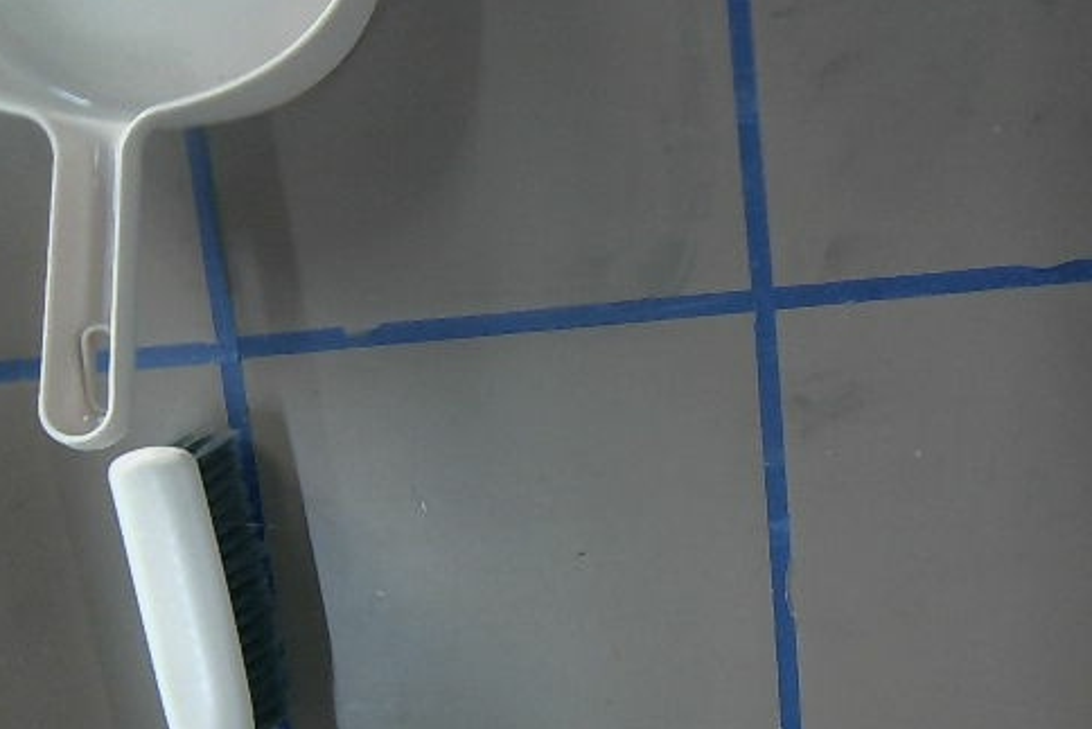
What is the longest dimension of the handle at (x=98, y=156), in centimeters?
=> ~12.7 centimeters
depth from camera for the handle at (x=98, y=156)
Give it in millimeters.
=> ~409 millimeters
